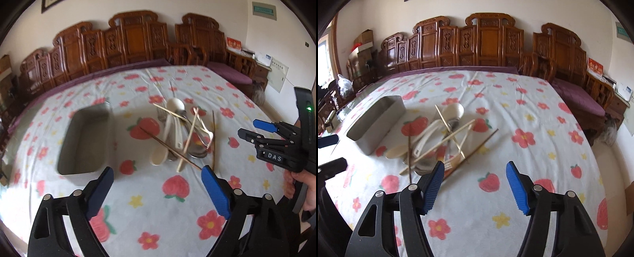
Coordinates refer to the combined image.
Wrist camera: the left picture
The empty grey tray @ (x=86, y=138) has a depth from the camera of 29.1 cm.
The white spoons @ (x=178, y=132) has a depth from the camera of 27.3 cm.
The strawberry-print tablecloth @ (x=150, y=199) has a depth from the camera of 19.4 cm.
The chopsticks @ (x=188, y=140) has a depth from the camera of 26.7 cm.
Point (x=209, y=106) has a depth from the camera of 37.4 cm.
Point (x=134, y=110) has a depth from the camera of 36.3 cm.
